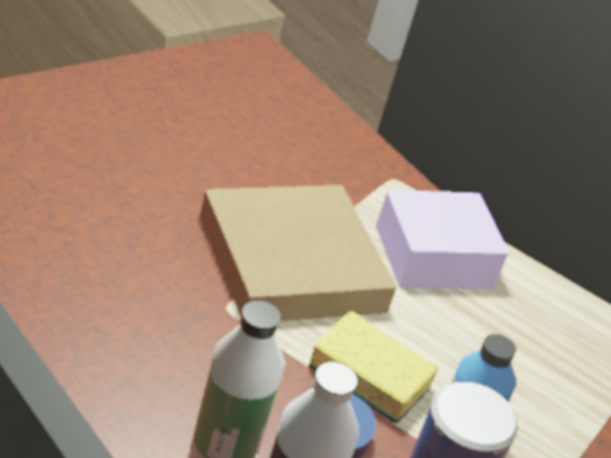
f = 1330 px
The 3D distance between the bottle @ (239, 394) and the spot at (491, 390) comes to 22 cm.
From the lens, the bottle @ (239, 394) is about 106 cm away.
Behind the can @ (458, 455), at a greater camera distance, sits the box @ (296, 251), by 24 cm.
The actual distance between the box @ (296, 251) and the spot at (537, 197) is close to 58 cm.
